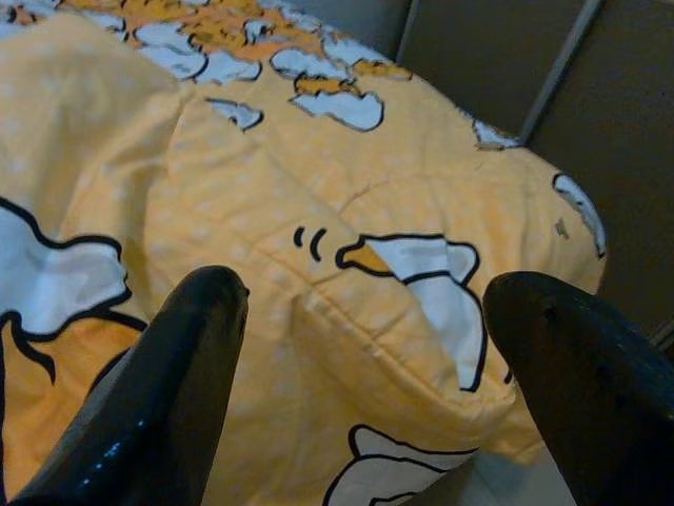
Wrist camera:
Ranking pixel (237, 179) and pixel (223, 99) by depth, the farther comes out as pixel (223, 99).
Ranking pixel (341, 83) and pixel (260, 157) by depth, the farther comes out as pixel (341, 83).
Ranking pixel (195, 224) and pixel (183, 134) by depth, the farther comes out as pixel (183, 134).
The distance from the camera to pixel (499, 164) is 52.6cm.
